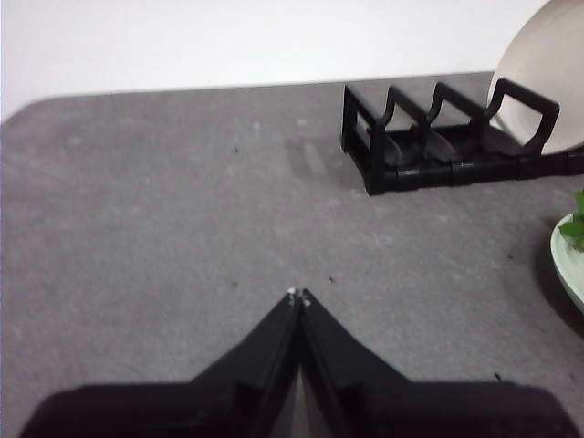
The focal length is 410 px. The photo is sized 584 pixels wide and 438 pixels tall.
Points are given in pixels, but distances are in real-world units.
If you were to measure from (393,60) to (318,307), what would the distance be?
0.729m

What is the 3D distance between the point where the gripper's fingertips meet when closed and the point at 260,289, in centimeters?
17.5

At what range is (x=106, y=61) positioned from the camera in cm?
67.9

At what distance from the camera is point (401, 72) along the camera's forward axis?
76.7 centimetres

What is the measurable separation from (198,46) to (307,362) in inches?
27.08

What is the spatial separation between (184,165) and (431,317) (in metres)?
0.316

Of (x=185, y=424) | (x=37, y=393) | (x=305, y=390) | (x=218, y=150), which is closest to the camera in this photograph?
(x=185, y=424)

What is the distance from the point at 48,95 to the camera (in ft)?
2.275

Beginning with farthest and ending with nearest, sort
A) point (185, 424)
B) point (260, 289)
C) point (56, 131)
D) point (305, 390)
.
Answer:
point (56, 131) > point (260, 289) > point (305, 390) > point (185, 424)

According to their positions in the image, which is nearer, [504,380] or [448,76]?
[504,380]

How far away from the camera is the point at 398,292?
0.301 meters

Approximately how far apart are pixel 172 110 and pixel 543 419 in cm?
64.2

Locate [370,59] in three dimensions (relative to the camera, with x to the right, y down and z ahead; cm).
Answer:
(12.9, -28.6, 74.4)

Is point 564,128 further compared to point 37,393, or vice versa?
point 564,128

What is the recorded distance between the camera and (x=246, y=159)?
485 millimetres

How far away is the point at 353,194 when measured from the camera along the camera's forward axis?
41.5cm

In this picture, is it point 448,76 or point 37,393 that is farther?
point 448,76

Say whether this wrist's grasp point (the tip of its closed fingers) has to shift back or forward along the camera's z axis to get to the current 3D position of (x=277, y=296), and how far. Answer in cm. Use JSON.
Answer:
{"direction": "forward", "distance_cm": 16.6}

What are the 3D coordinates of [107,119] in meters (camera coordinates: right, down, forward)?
(-0.275, -0.144, 0.597)

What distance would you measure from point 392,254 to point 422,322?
2.84 inches

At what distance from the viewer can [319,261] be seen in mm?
330

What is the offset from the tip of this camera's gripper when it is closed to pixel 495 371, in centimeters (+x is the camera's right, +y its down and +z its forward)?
(11.6, 6.3, 11.3)

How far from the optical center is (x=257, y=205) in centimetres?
40.0

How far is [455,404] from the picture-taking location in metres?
0.054

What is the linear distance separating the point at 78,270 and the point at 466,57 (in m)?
0.739

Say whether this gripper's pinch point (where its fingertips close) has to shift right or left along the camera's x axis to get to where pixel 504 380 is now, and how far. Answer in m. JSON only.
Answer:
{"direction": "right", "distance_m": 0.119}

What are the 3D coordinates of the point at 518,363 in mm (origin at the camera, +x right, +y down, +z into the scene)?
(132, 87, 250)
